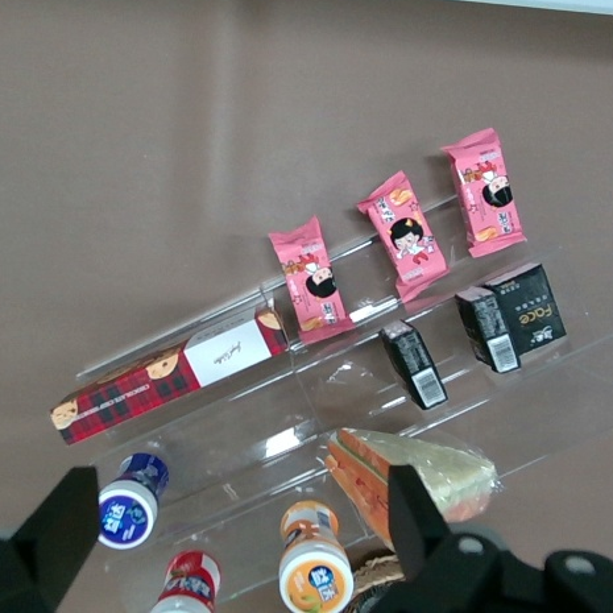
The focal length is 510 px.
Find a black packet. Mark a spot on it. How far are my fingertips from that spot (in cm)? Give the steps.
Where the fingertips would meet: pixel (248, 472), depth ~ 15.5 cm
Black packet: pixel (404, 343), depth ~ 44.9 cm
Forward = object depth - fingertip depth = 44.9 - 15.5 = 29.4 cm
Right of the fingertips ~ 11.9 cm
Down from the fingertips ~ -1.3 cm
Total distance = sqrt(forward**2 + right**2 + down**2) = sqrt(29.4**2 + 11.9**2 + (-1.3)**2) = 31.7 cm
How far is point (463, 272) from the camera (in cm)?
57.7
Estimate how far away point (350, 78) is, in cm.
56.3
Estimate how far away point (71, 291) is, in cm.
58.4
